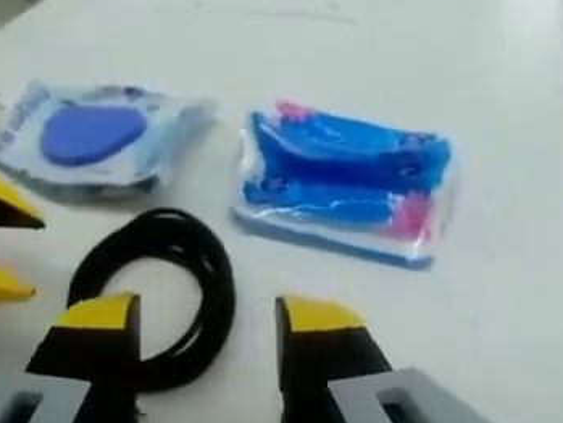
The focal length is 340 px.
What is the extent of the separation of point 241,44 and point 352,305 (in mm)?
301

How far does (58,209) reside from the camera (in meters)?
0.219

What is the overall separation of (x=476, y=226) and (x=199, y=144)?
0.705 ft

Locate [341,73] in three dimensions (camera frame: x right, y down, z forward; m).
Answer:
(0.062, -0.129, 0.309)

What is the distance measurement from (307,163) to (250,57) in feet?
0.592

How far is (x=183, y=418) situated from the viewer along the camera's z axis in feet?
0.478

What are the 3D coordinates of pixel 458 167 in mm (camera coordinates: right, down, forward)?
(138, -27, 238)

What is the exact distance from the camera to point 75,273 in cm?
18.4

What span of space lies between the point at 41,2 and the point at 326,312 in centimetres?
91.8

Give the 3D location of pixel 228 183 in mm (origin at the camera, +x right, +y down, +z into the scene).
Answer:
(-37, -19, 234)

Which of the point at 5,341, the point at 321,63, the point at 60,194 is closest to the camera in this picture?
the point at 5,341

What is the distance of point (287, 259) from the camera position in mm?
201

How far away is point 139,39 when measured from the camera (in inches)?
14.63

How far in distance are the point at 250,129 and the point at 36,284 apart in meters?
0.178

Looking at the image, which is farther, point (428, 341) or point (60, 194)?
point (60, 194)

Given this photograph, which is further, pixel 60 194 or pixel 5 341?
pixel 60 194

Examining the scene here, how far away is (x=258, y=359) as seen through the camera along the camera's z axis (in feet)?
0.547

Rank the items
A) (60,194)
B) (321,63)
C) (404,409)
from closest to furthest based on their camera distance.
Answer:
1. (404,409)
2. (60,194)
3. (321,63)

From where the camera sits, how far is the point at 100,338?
8.0 cm

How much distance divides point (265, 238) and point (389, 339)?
96 mm

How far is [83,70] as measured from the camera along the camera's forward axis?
1.101ft

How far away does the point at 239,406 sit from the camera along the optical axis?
152 millimetres

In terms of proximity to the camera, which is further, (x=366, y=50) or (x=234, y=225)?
(x=366, y=50)
